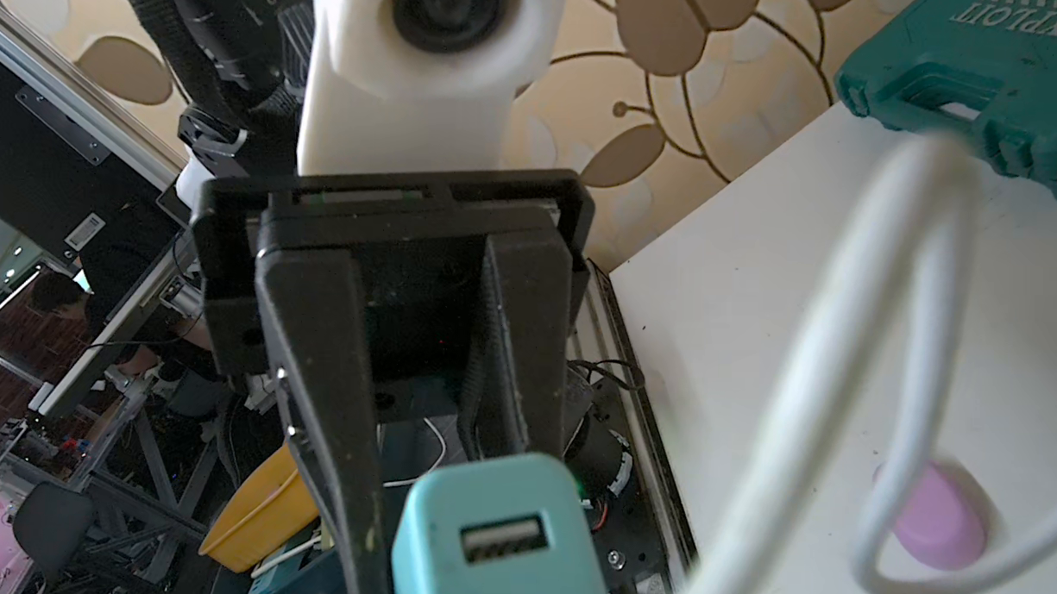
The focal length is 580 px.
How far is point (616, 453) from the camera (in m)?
0.50
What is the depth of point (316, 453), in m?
0.13
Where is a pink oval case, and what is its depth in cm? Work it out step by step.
Location: (936, 524)
Edge pixels: (910, 554), (967, 497)
Apparent span = √((967 − 910)² + (554 − 497)²) = 81 px
Physical span ≈ 4.3 cm
Distance = focal length × physical span / apparent span = 580 × 4.3 / 81 = 30.8 cm
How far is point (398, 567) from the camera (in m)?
0.09
